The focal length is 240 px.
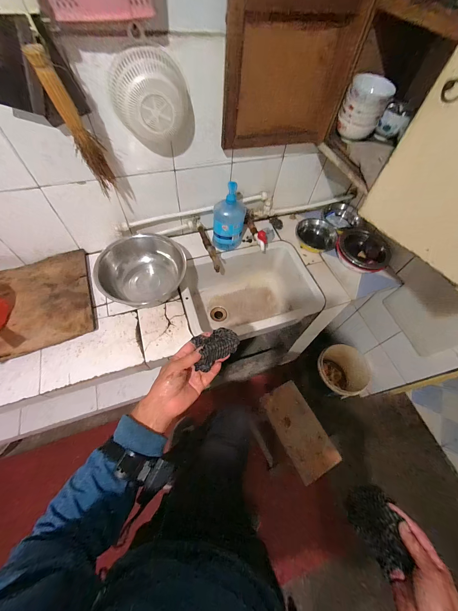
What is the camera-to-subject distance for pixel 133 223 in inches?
35.52

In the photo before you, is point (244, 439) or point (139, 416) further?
point (244, 439)

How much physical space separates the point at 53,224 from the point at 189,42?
2.277ft

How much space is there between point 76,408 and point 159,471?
0.908 m

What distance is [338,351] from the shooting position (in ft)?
4.768

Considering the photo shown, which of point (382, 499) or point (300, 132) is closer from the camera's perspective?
point (382, 499)

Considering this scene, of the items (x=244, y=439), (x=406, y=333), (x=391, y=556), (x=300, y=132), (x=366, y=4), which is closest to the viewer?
(x=391, y=556)

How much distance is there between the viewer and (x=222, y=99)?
667mm

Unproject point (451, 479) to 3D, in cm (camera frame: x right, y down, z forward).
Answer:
(115.9, 90.6, 123.5)

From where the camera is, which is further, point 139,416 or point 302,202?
point 302,202

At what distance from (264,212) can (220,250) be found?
263mm

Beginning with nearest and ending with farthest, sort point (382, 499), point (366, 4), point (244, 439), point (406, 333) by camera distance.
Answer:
point (382, 499) → point (366, 4) → point (406, 333) → point (244, 439)

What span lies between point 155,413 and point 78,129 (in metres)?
0.641

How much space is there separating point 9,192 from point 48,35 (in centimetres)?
45.0

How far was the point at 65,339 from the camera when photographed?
77.6 centimetres

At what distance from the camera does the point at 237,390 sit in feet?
4.174

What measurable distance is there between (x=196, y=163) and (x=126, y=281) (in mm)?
488

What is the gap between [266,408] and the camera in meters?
1.026

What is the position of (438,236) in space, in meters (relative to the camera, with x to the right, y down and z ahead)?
(0.490, -0.162, 0.555)

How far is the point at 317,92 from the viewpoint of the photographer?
2.317ft

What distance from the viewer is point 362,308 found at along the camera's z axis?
124.9 cm

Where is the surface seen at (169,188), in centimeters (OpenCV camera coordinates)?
(-21.5, -42.5, 85.9)

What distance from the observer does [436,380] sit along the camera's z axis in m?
0.998
